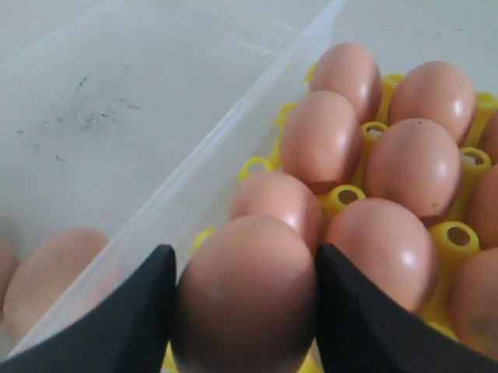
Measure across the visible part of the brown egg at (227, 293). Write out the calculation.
Physical span: about 3.7 cm
Opposite edges: (177, 293), (315, 293)
Apparent span = 315 - 177 = 138 px
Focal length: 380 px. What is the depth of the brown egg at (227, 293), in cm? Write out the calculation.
Distance from the camera = focal length * physical span / apparent span = 380 * 3.7 / 138 = 10.2 cm
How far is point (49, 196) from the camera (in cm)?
24.4
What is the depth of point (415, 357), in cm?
6.4
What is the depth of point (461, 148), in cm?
21.0
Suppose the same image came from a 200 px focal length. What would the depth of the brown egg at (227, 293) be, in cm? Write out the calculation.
Distance from the camera = focal length * physical span / apparent span = 200 * 3.7 / 138 = 5.4 cm
